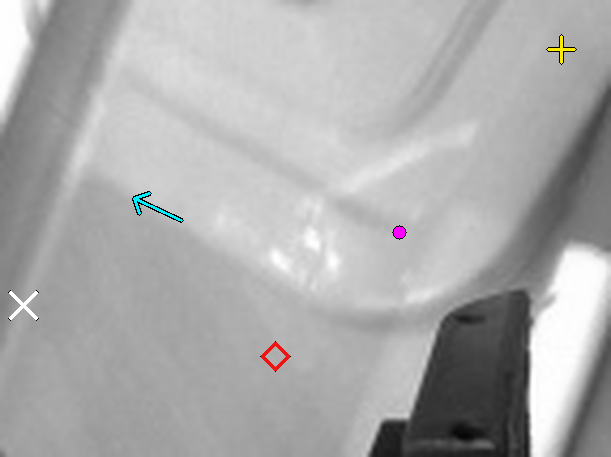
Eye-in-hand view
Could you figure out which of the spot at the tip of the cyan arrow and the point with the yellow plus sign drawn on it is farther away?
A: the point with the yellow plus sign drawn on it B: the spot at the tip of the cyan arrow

B

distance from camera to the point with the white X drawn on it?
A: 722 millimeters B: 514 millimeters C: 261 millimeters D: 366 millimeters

C

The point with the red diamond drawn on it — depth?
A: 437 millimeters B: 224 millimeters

B

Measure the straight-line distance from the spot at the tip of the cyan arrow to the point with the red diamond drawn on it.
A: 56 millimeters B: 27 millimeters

A

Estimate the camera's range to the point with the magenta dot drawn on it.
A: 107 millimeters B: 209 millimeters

B

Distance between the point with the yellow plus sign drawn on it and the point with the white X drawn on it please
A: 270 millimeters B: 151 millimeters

B

